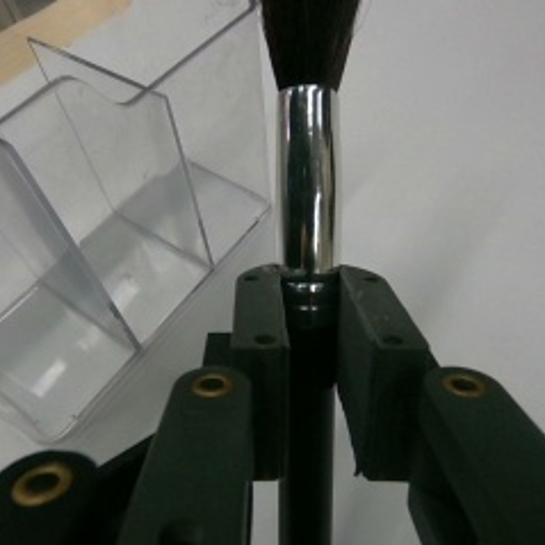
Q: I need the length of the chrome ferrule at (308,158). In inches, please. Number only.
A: 1.3
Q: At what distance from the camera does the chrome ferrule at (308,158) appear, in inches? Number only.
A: 3.3
